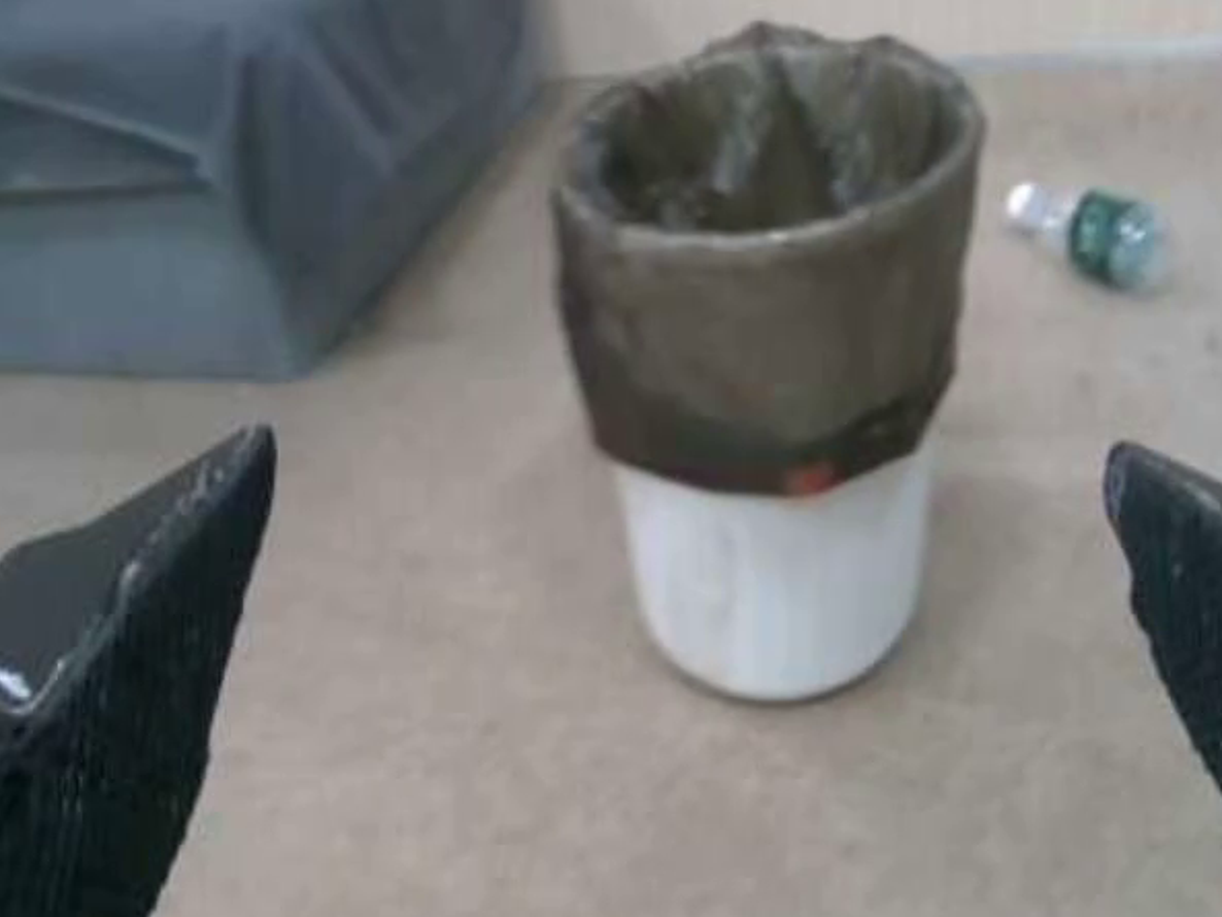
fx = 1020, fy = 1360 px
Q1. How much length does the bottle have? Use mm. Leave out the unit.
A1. 164

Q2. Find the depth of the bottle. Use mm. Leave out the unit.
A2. 946

